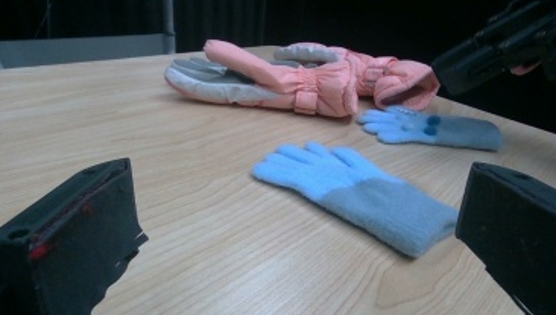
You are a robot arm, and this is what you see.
deeper object, point (336, 254) vs point (259, 130):
point (259, 130)
nearer the camera, point (421, 187) or point (199, 297):
point (199, 297)
estimated depth of point (152, 20):
63.2 inches
which farther point (195, 55) or point (17, 197):
point (195, 55)
